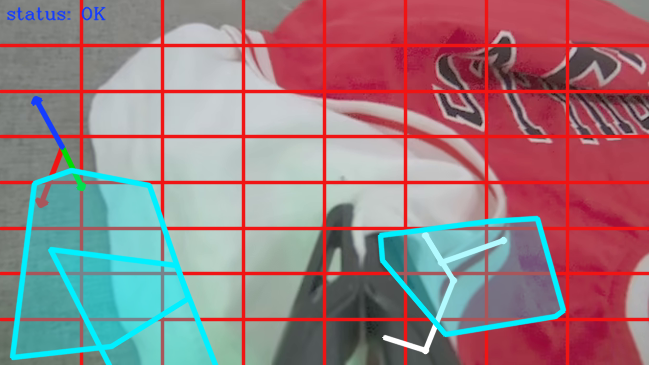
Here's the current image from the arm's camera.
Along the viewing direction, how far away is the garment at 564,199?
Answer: Roughly 187 mm
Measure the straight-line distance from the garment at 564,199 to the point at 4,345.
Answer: Roughly 189 mm
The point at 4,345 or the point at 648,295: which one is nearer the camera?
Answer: The point at 4,345
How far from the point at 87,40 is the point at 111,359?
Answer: Roughly 120 mm
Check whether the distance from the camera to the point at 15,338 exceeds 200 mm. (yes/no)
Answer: No
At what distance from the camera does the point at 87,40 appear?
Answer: Roughly 180 mm
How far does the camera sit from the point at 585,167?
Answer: Roughly 207 mm
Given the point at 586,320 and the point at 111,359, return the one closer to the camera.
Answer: The point at 111,359
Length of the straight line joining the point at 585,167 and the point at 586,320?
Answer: Roughly 85 mm
